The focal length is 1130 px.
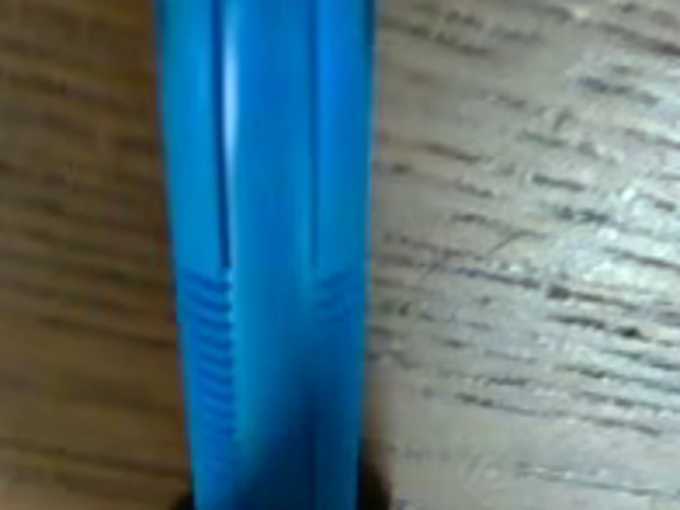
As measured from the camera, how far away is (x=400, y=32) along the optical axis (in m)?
0.06

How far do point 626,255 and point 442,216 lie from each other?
0.043ft

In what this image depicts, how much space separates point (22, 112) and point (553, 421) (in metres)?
0.05

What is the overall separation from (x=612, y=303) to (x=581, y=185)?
12mm

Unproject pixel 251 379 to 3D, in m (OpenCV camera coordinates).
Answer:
(-0.005, 0.007, 0.067)

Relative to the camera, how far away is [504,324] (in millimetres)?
80

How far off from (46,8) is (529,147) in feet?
0.10

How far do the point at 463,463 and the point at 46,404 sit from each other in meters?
0.03

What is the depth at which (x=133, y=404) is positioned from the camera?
84 millimetres

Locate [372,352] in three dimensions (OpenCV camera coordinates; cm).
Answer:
(0.2, 0.7, 8.2)

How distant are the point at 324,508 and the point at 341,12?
0.04 m

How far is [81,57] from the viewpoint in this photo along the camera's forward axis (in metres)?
0.06

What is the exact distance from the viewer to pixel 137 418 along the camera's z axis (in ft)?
0.28

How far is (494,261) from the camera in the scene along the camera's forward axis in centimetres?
7.6

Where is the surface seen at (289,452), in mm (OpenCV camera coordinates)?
(-3, 12, 70)

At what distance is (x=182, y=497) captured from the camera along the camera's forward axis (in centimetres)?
9.3

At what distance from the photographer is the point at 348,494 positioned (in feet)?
0.25

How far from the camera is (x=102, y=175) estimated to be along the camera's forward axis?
0.07 meters
